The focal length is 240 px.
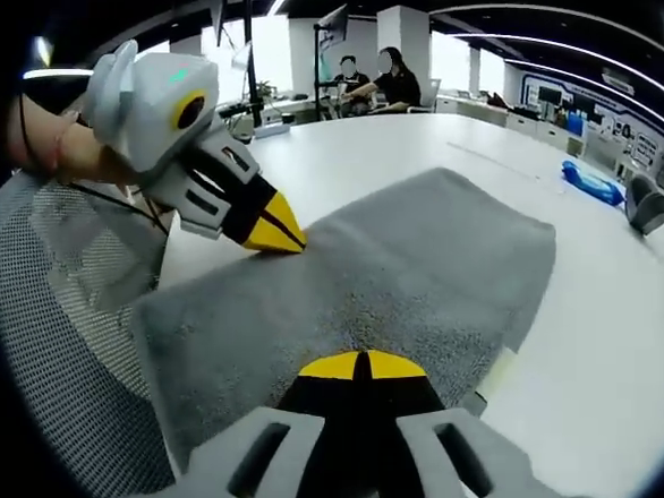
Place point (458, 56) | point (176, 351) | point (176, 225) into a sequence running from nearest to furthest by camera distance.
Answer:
point (176, 351), point (176, 225), point (458, 56)

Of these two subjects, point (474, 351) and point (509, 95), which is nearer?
point (474, 351)

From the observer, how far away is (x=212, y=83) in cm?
9.9

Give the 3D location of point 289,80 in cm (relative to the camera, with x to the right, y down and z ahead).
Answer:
(-86.8, -309.8, 359.0)

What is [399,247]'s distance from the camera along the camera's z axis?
0.625 feet

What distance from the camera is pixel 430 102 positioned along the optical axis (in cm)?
192.2

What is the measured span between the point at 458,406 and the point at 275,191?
192 millimetres

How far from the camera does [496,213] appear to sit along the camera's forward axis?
214mm

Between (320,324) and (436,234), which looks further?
(436,234)

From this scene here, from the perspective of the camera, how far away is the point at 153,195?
0.123 meters

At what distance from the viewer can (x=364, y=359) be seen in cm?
10.0

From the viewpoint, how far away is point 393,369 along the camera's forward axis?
0.280ft

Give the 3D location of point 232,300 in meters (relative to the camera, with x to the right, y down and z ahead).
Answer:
(-0.076, 0.039, 0.168)

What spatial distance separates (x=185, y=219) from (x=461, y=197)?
0.883 ft

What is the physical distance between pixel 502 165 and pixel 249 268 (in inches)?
18.24

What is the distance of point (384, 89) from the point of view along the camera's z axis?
1.894 m

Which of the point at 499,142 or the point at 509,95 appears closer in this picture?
the point at 499,142

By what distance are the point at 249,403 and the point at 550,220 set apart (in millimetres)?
359

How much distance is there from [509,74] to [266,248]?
748.3 cm

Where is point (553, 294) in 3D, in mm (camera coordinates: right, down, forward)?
(179, 39, 130)

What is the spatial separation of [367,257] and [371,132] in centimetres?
49.4

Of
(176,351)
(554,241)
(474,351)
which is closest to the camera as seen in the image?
(474,351)

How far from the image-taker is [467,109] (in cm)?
236.4
